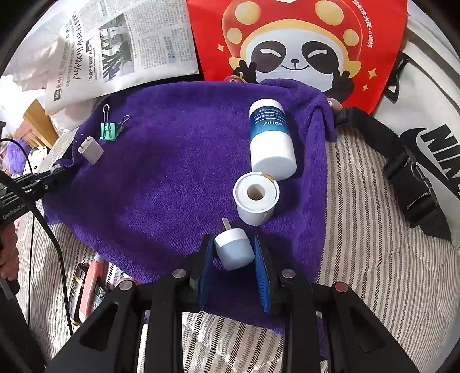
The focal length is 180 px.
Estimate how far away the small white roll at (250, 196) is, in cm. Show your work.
Real size ≈ 2.9 cm
Edges: (233, 189), (274, 206)
Size in the image = √((274 - 233)² + (206 - 189)²) = 44 px
Distance from the camera = focal length × real size / size in the image = 180 × 2.9 / 44 = 11.9 cm
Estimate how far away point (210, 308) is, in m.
0.094
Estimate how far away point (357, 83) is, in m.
0.130
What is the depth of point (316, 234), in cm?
9.6
